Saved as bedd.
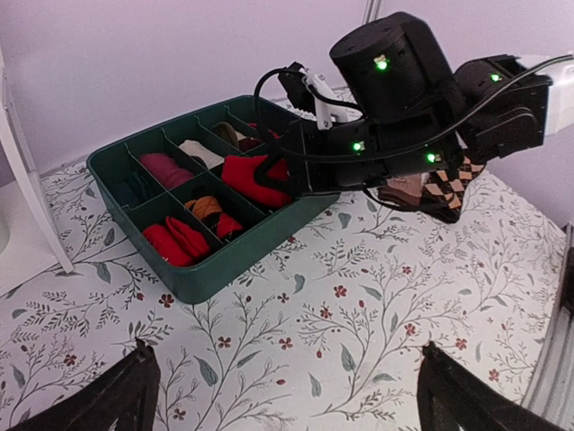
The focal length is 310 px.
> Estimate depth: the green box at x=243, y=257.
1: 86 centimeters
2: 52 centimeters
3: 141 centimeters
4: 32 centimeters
4: 32 centimeters
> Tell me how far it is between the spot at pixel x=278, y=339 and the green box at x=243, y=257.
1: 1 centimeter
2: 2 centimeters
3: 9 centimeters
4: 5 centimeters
3: 9 centimeters
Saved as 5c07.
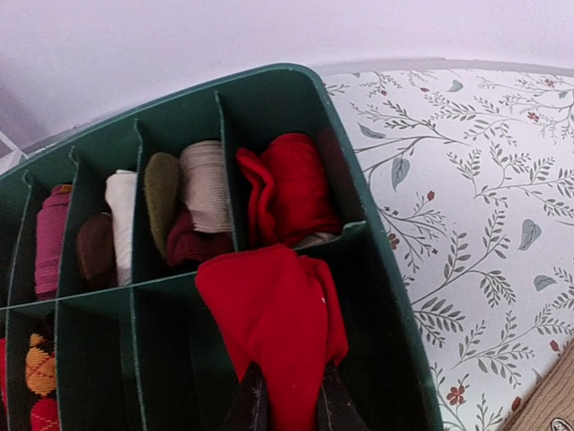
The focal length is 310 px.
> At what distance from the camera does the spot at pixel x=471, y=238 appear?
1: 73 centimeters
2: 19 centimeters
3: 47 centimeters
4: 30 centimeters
2: 19 centimeters
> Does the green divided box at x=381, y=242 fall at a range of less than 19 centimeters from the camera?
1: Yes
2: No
1: Yes
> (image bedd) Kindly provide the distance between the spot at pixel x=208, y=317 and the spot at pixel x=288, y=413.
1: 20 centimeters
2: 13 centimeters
2: 13 centimeters
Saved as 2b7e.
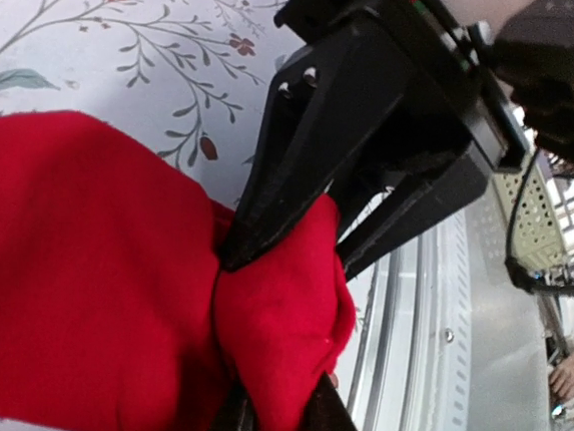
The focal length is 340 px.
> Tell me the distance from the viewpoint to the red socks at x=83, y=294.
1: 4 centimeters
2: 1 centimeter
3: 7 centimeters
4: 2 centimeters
3: 7 centimeters
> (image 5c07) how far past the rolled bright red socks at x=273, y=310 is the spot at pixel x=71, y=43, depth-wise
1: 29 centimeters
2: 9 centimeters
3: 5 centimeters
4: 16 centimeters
4: 16 centimeters
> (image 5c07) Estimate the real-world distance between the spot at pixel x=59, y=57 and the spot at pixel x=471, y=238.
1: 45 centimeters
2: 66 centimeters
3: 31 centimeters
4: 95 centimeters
1: 45 centimeters
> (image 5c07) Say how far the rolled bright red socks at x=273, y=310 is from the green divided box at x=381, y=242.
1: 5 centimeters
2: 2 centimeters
1: 5 centimeters
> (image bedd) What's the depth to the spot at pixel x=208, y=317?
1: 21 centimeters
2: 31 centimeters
2: 31 centimeters
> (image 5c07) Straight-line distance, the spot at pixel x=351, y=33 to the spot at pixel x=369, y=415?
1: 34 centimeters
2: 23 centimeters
1: 34 centimeters
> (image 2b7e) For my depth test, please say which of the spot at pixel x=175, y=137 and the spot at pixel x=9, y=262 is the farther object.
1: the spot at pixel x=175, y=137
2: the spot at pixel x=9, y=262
1: the spot at pixel x=175, y=137
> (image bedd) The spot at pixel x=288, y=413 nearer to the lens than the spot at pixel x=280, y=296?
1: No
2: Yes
2: Yes
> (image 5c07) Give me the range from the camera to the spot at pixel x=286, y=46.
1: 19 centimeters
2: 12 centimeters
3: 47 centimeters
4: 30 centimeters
4: 30 centimeters
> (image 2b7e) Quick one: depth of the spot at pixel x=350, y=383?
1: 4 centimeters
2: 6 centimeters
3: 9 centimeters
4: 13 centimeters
4: 13 centimeters
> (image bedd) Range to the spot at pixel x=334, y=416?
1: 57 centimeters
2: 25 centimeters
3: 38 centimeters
2: 25 centimeters
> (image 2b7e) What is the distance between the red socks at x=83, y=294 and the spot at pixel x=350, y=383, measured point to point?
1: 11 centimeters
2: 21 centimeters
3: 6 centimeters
1: 11 centimeters
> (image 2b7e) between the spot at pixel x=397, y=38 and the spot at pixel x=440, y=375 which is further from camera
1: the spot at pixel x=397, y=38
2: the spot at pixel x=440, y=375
2: the spot at pixel x=440, y=375
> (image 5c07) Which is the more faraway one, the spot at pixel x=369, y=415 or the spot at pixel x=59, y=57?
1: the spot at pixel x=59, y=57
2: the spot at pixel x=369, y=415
1: the spot at pixel x=59, y=57
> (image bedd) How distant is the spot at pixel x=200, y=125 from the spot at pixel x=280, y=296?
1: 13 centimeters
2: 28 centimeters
2: 28 centimeters
